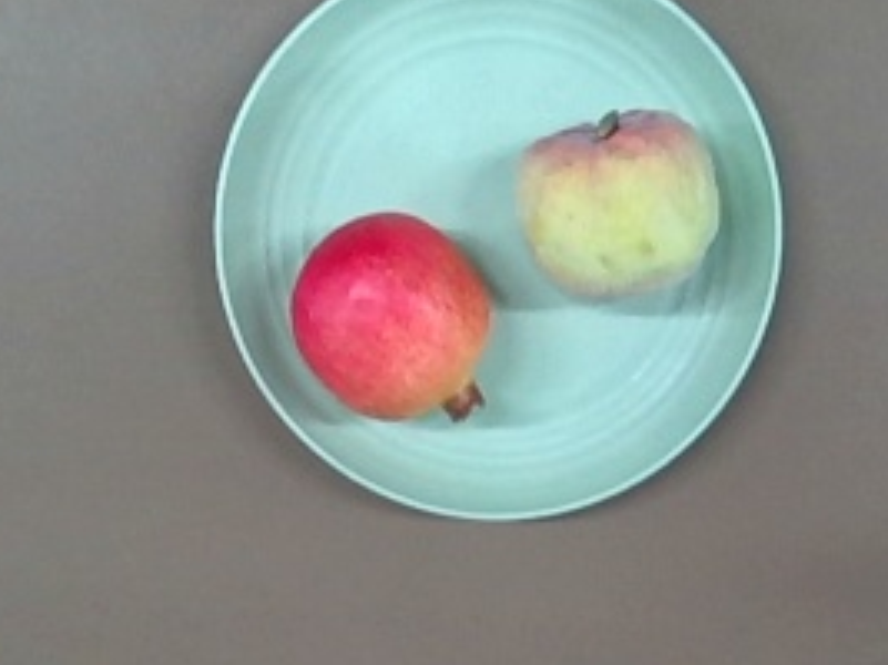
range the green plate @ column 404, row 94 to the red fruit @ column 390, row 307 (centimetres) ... 10.6
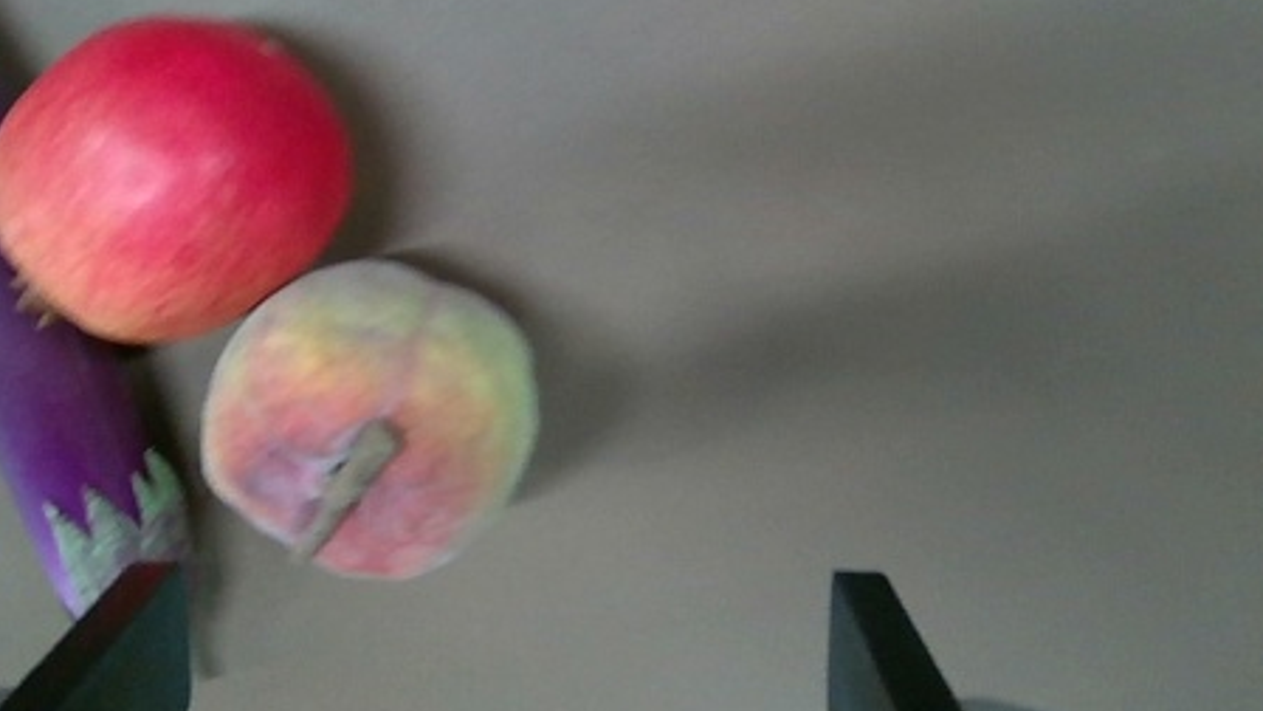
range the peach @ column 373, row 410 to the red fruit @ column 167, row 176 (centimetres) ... 6.6
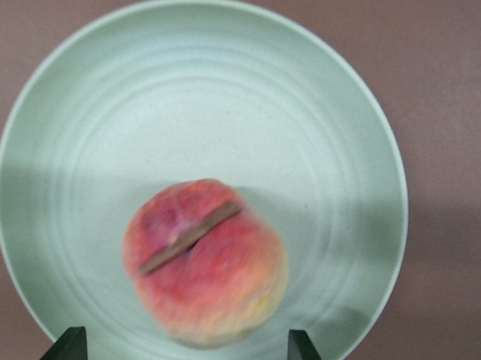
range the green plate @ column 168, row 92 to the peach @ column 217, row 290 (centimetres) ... 11.4
